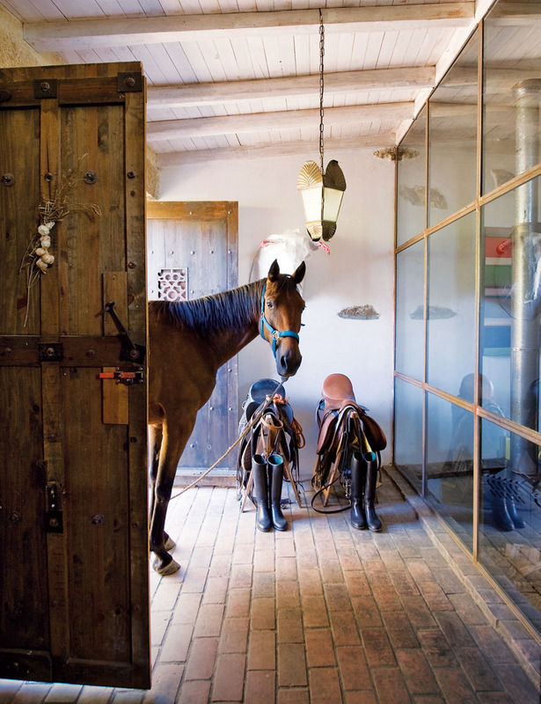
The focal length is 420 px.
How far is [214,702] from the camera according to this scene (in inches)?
63.3

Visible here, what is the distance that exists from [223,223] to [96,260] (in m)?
2.48

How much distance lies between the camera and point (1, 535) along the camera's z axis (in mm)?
1623

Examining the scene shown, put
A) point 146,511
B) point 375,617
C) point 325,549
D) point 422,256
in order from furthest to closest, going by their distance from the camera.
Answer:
point 422,256, point 325,549, point 375,617, point 146,511

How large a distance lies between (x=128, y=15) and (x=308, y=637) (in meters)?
3.37

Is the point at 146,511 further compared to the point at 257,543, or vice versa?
the point at 257,543

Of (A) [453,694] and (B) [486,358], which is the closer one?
(A) [453,694]

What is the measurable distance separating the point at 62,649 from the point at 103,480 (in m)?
0.67

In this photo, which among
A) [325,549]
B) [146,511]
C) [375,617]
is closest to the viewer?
[146,511]

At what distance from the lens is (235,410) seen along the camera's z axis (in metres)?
3.90

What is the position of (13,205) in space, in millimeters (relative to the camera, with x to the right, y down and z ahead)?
(-965, -550, 1573)

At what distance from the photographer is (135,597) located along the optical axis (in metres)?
1.59

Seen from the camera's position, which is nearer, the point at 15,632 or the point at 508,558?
the point at 15,632

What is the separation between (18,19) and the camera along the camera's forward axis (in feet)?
7.39

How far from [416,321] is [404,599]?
7.39ft

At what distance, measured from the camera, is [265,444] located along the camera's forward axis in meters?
3.17

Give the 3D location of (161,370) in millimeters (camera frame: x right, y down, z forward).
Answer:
(-638, 106, 2451)

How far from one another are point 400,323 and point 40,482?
3.43 metres

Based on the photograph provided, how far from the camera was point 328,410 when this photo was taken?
3506 millimetres

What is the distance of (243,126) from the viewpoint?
3.58 meters

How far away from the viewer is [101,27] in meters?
2.33

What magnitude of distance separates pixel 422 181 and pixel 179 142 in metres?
2.22

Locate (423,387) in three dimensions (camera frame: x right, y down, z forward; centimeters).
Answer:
(125, 29, 343)
